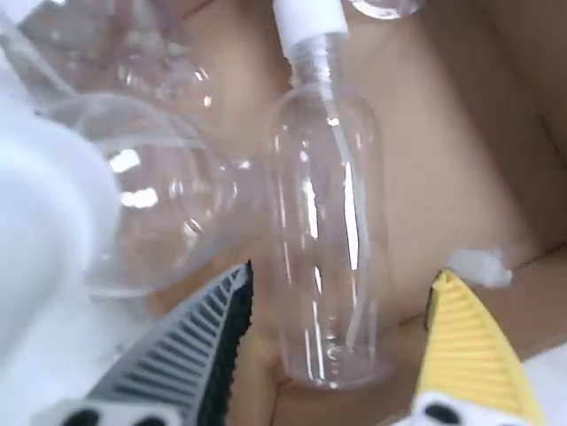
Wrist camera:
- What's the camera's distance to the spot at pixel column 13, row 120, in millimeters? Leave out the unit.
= 167
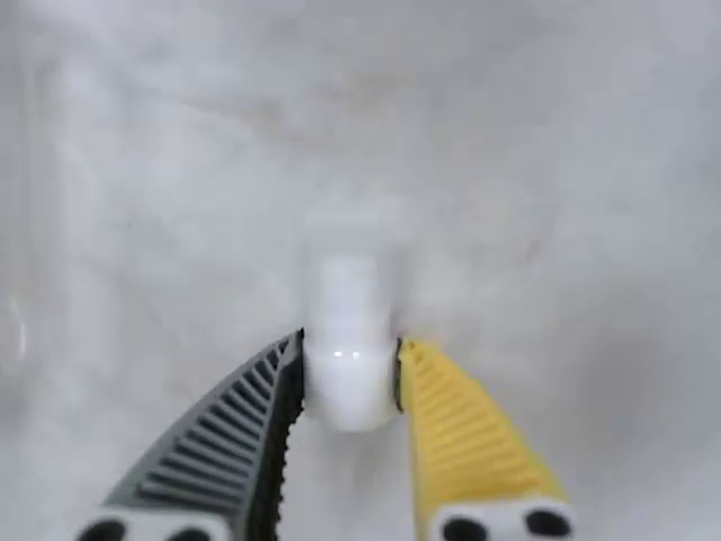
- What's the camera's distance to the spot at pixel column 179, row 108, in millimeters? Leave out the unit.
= 104
